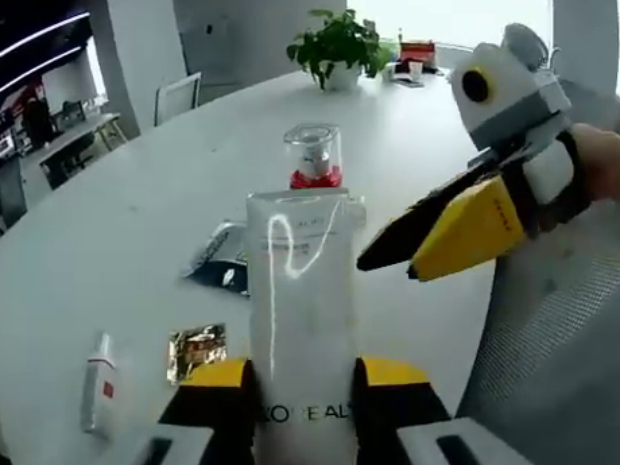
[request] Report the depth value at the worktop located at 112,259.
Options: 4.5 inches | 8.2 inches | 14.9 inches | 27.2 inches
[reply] 14.9 inches
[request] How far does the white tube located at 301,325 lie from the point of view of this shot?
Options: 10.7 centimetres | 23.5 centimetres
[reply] 10.7 centimetres
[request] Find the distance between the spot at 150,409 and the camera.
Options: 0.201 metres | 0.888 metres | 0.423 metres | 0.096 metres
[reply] 0.201 metres
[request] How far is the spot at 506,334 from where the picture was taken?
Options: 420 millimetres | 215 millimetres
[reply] 215 millimetres
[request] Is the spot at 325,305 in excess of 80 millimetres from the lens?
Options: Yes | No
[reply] Yes
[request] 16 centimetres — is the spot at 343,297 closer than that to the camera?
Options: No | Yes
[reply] Yes
